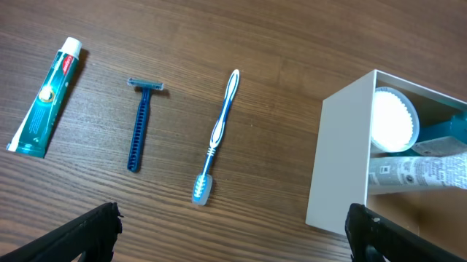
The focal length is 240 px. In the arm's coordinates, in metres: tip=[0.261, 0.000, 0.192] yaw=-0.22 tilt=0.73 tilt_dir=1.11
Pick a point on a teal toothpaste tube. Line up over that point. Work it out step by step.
Teal toothpaste tube: at (30, 141)
Spot straight below the gripper: (199, 199)
Error right in the image ≈ -0.188 m
Error up in the image ≈ 0.060 m
Image right, in the arm's axes = (cos(yaw), sin(yaw)) = (cos(-0.22), sin(-0.22)) = (0.976, -0.218)
Image up, in the arm's axes = (-sin(yaw), cos(yaw)) = (0.218, 0.976)
Move = error right × image right + error up × image up = -0.188 × (0.976, -0.218) + 0.060 × (0.218, 0.976) = (-0.170, 0.100) m
New position = tip + move = (0.261, 0.000) + (-0.170, 0.100) = (0.091, 0.100) m
Length of the move = √((-0.170)² + 0.100²) = 0.197 m
Already lined up (within 0.02 m)? 0.197 ≥ 0.02, so no
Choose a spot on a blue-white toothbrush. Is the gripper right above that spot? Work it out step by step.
Blue-white toothbrush: at (203, 183)
Spot straight below the gripper: (199, 199)
Error right in the image ≈ 0.004 m
Error up in the image ≈ 0.018 m
Image right, in the arm's axes = (cos(yaw), sin(yaw)) = (cos(-0.22), sin(-0.22)) = (0.976, -0.218)
Image up, in the arm's axes = (-sin(yaw), cos(yaw)) = (0.218, 0.976)
Move = error right × image right + error up × image up = 0.004 × (0.976, -0.218) + 0.018 × (0.218, 0.976) = (0.008, 0.017) m
New position = tip + move = (0.261, 0.000) + (0.008, 0.017) = (0.269, 0.017) m
Length of the move = √(0.008² + 0.017²) = 0.019 m
Lined up (within 0.02 m)? 0.019 < 0.02, so yes
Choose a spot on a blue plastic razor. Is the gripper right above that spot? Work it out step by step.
Blue plastic razor: at (148, 86)
Spot straight below the gripper: (199, 199)
Error right in the image ≈ -0.068 m
Error up in the image ≈ 0.134 m
Image right, in the arm's axes = (cos(yaw), sin(yaw)) = (cos(-0.22), sin(-0.22)) = (0.976, -0.218)
Image up, in the arm's axes = (-sin(yaw), cos(yaw)) = (0.218, 0.976)
Move = error right × image right + error up × image up = -0.068 × (0.976, -0.218) + 0.134 × (0.218, 0.976) = (-0.037, 0.146) m
New position = tip + move = (0.261, 0.000) + (-0.037, 0.146) = (0.224, 0.146) m
Length of the move = √((-0.037)² + 0.146²) = 0.151 m
Lined up (within 0.02 m)? 0.151 ≥ 0.02, so no
